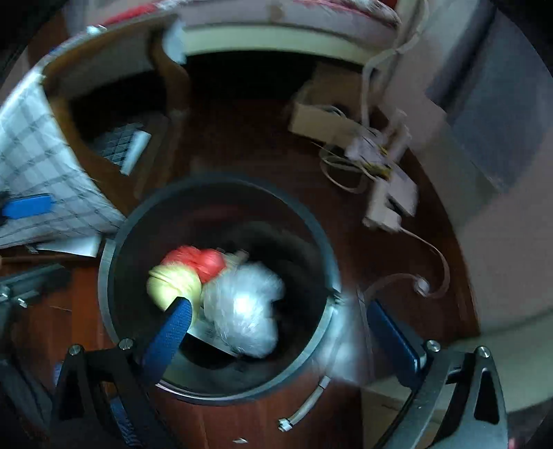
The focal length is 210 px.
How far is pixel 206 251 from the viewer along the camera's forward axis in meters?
0.31

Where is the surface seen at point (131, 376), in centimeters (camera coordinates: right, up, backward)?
(-5.0, -4.7, -4.7)

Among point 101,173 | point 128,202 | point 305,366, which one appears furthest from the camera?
point 128,202

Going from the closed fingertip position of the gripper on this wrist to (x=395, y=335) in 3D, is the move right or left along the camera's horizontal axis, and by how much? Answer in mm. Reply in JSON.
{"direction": "right", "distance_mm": 50}

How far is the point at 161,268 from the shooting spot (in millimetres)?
246

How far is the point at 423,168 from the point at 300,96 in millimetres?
482

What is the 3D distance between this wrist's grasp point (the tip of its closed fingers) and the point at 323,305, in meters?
0.07

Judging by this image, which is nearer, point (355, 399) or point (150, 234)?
point (150, 234)

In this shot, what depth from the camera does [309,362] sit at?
0.505 feet

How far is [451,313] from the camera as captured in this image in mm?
410

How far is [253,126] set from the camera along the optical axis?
660 millimetres

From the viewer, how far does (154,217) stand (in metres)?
0.22

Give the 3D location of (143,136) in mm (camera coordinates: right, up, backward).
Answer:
(-395, 297, -481)

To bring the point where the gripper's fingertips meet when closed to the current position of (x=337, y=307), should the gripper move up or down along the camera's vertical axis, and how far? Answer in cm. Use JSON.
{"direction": "down", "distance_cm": 2.6}

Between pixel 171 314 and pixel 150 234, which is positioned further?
pixel 150 234

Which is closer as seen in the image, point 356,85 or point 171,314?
point 171,314

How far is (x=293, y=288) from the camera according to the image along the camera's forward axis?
0.29 metres

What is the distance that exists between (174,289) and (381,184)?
0.52 metres

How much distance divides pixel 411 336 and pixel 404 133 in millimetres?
625

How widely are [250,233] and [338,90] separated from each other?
2.377 feet

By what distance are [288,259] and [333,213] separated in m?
0.28

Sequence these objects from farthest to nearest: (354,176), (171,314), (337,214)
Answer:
1. (354,176)
2. (337,214)
3. (171,314)

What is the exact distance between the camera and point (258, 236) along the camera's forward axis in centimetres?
31.8

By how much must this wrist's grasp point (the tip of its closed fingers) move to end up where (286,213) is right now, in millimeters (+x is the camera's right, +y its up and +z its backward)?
(7, 63, -105)

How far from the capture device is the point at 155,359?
0.07 meters

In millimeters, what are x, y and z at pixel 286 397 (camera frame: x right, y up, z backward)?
(15, -308, -325)

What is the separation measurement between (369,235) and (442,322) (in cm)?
32.1
